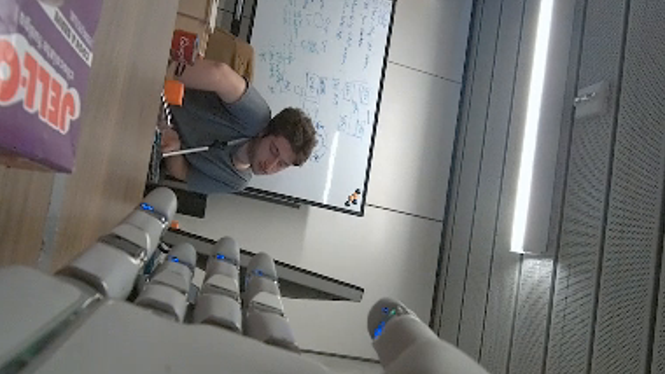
Looking through the camera, pixel x=424, y=130 is about 258 centimetres away.
The Euclidean distance from pixel x=427, y=152 to pixel x=364, y=271 measures 81 centimetres.
Between pixel x=364, y=271 and pixel x=615, y=306, the one closer to the camera is pixel x=615, y=306.
In this image, pixel x=427, y=152 is behind pixel x=319, y=11 by roughly 36 centimetres.
